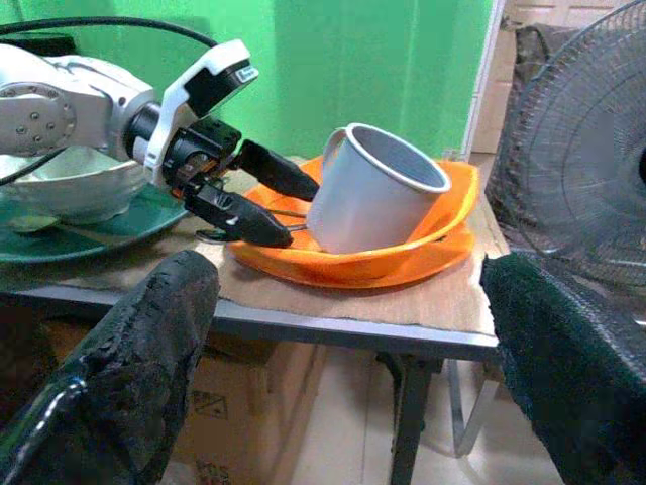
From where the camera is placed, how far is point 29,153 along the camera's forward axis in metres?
0.282

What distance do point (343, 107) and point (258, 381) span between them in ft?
1.273

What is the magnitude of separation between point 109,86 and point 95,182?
0.098m

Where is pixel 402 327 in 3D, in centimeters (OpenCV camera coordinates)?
(5.6, 6.3, 29.2)

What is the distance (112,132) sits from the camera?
0.309 meters

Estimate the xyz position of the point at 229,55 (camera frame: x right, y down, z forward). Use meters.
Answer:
(-0.063, -0.123, 0.274)

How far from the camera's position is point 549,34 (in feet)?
2.634

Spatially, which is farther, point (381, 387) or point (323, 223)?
point (381, 387)

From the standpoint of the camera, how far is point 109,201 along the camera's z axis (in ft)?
1.289

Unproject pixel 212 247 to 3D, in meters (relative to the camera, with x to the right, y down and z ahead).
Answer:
(-0.103, 0.008, 0.380)

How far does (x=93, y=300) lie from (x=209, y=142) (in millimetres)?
149

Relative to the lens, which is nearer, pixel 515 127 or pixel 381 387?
pixel 515 127

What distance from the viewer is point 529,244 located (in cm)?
84.4

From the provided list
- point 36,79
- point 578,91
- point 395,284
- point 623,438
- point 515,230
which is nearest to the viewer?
point 623,438

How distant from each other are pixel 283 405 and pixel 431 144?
0.467 metres

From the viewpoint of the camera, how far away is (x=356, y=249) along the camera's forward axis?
312mm

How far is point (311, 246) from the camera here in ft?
1.169

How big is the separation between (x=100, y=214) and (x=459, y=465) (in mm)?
870

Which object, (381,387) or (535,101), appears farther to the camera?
(381,387)

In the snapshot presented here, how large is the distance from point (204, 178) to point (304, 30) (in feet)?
1.059

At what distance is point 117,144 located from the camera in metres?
0.314

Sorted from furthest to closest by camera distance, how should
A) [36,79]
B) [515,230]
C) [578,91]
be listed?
1. [515,230]
2. [578,91]
3. [36,79]

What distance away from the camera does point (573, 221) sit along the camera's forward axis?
687 millimetres
